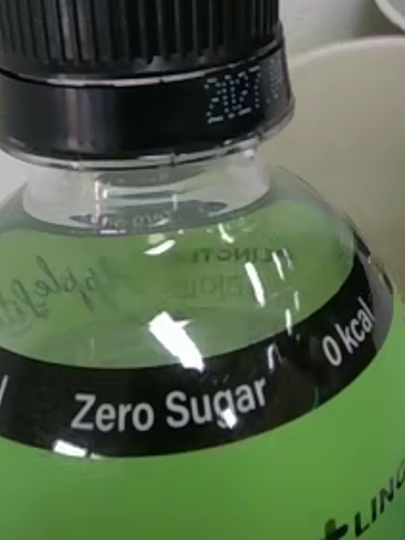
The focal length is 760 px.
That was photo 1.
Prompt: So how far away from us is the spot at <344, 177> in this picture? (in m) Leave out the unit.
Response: 0.492

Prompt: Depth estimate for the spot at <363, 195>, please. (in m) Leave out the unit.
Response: 0.498

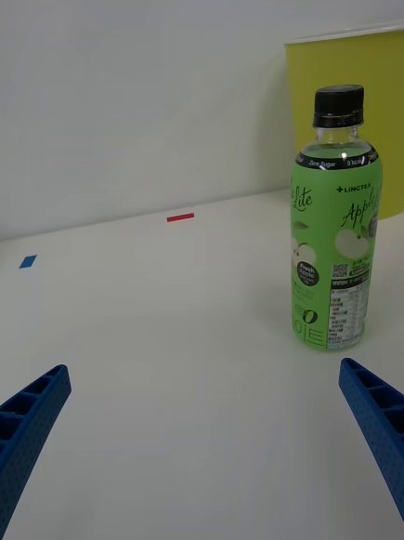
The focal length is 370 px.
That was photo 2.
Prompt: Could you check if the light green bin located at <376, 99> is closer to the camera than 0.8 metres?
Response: Yes

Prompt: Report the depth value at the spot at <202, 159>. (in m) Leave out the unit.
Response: 0.607

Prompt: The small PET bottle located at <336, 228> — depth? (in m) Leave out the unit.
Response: 0.252

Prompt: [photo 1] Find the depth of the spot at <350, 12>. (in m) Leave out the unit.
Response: 0.487

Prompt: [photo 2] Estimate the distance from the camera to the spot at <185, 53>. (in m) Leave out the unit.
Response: 0.524

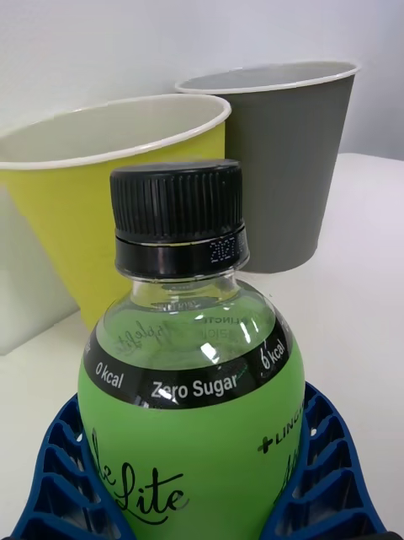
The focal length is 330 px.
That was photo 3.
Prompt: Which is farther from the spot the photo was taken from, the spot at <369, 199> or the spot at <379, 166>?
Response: spot at <379, 166>

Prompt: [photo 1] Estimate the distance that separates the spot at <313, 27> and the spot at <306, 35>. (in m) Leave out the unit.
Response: 0.007

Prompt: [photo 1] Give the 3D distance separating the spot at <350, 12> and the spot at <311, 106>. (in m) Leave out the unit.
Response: 0.081

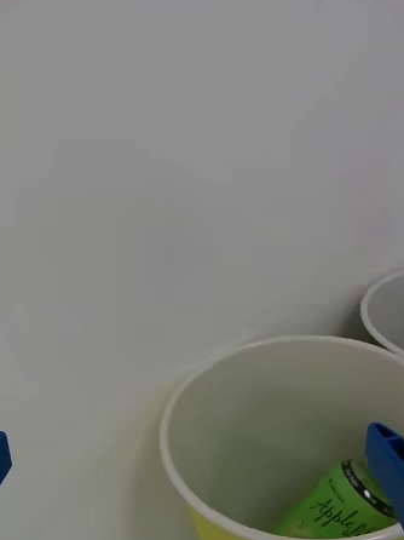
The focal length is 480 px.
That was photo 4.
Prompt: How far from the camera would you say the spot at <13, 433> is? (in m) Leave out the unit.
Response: 0.324

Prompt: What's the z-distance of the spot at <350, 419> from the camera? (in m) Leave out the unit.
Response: 0.418

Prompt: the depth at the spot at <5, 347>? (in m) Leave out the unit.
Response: 0.306

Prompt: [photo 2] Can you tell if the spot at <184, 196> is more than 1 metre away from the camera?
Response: No

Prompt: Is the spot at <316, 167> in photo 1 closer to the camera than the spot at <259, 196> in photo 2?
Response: Yes

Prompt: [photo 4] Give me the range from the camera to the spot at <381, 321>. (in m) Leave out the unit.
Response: 0.469

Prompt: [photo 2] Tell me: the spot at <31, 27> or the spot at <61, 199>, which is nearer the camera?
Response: spot at <31, 27>

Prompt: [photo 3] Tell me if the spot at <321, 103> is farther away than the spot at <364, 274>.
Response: No

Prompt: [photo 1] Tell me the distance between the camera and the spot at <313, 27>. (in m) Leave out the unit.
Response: 0.473

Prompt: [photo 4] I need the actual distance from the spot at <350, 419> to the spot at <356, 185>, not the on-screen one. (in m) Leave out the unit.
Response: 0.210

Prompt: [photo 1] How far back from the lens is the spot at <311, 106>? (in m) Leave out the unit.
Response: 0.461

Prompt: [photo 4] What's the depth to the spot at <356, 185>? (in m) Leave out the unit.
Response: 0.439

